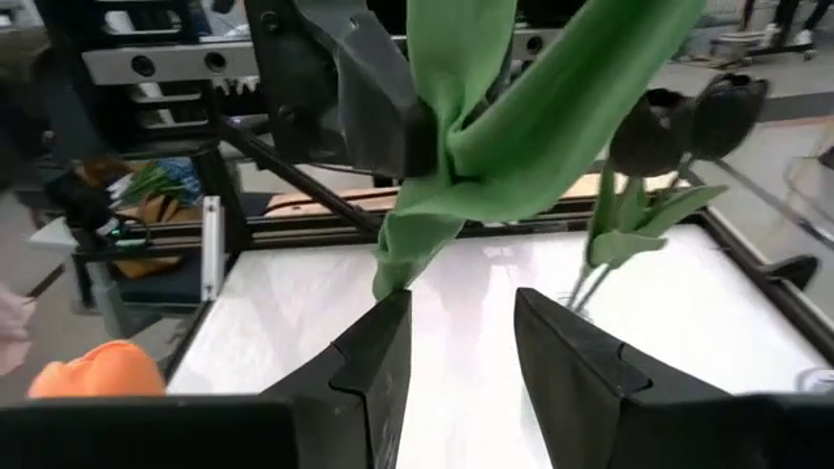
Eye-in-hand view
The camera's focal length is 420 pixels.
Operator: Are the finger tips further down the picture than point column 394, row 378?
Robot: No.
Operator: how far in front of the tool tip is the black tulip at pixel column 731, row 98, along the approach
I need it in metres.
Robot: Around 0.122 m to go.
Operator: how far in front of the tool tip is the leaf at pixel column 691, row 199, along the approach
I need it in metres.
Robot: Around 0.165 m to go.
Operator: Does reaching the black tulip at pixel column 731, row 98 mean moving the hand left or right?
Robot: I'd say right.
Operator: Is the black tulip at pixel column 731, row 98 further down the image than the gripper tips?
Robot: No.
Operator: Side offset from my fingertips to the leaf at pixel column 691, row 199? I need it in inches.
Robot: 6.3 in to the right, more or less.
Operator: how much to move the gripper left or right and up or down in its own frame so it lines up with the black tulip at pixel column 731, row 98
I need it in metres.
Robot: It's 0.142 m to the right and 0.047 m up in the gripper's frame.
